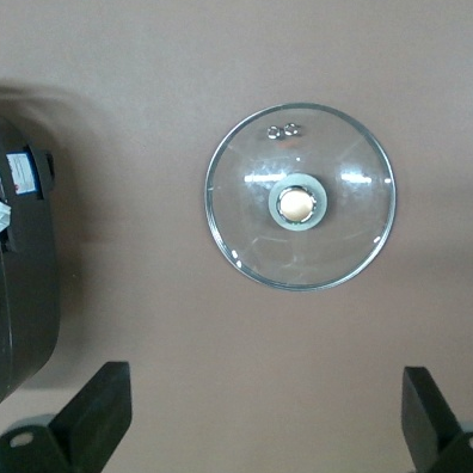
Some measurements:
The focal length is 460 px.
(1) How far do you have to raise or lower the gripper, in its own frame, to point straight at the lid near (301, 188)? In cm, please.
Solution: 6.2 centimeters up.
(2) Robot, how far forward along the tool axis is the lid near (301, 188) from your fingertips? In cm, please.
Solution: Around 38.1 centimeters.
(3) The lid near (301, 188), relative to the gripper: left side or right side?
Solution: Right.
